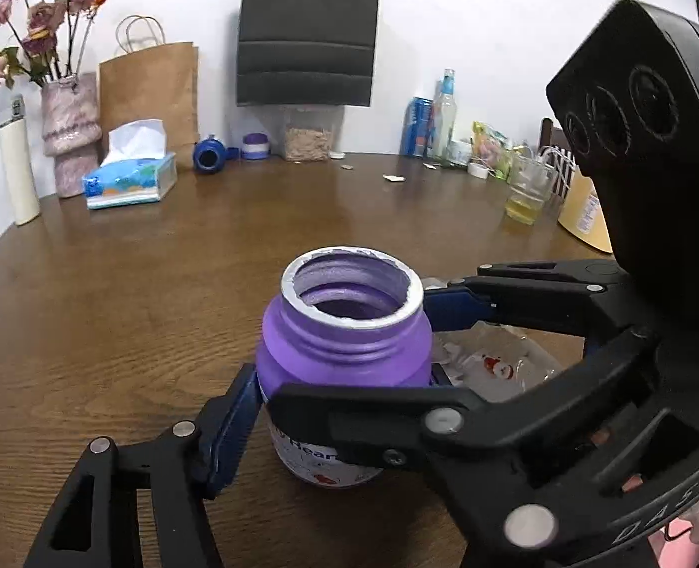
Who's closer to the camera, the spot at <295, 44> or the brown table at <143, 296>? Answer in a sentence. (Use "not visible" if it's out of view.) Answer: The brown table at <143, 296> is nearer.
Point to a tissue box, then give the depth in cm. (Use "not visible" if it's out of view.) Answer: <130, 181>, 34 cm
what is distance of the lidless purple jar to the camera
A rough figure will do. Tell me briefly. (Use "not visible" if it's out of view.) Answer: Maybe 8 cm.
